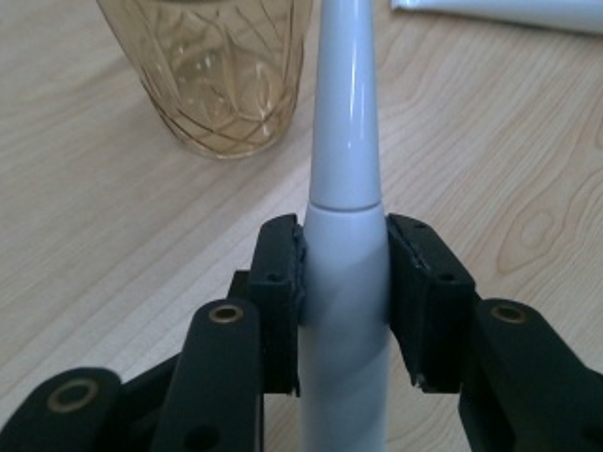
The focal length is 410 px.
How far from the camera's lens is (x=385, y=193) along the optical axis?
8.09 inches

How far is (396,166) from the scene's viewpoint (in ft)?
0.690

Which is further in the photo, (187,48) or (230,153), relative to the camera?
(230,153)

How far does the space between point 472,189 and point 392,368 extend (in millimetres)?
99

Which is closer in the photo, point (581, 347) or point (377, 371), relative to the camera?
point (377, 371)

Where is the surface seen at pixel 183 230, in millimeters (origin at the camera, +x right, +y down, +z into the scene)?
(-56, 2, 193)

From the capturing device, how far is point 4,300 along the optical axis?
0.583 ft

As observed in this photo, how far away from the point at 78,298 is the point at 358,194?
0.149 meters

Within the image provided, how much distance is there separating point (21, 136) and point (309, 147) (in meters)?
0.143

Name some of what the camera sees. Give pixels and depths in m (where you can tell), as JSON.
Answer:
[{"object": "white electric toothbrush", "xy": [345, 189], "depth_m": 0.090}, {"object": "amber glass cup", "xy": [215, 64]}]

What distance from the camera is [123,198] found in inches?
7.69

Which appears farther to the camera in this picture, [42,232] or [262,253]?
[42,232]

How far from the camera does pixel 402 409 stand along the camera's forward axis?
17.6cm

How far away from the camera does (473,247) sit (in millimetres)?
201

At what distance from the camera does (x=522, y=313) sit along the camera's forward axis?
0.071 metres

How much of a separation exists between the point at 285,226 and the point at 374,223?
22mm

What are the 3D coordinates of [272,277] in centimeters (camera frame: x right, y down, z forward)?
(-0.6, 1.0, 7.8)

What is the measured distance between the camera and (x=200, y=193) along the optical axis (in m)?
0.199
